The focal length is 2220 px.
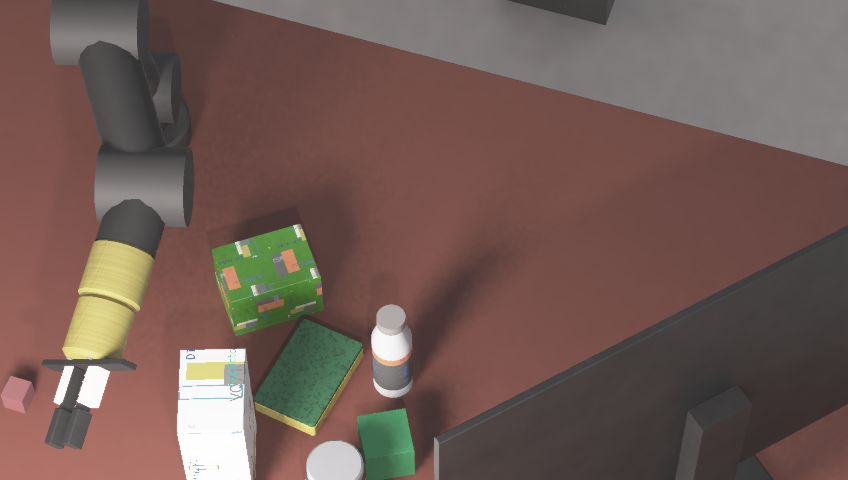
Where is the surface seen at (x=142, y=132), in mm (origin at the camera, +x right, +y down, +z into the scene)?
(-279, -107, 2200)

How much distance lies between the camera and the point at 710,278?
2466mm

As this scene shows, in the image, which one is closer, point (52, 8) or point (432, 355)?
point (52, 8)

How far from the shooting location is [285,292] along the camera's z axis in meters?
2.390

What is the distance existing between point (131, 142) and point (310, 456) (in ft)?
1.187

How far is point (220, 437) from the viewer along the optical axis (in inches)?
86.39

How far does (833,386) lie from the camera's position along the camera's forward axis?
7.239 ft

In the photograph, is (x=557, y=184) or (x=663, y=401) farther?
(x=557, y=184)

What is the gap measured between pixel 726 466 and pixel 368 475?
1.287ft

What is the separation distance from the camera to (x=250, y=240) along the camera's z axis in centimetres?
241.4

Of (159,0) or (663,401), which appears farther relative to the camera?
(159,0)

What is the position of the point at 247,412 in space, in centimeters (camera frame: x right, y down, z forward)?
(-17.9, 17.4, 224.3)

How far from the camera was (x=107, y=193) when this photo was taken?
2.178 metres

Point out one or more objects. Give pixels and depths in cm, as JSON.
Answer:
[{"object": "block", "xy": [18, 394], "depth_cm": 236.0}, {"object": "bottle", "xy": [392, 352], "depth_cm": 230.7}]

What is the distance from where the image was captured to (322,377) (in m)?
2.370

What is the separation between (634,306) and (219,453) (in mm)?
511

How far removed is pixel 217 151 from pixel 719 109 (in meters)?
1.192

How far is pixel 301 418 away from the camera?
7.684ft
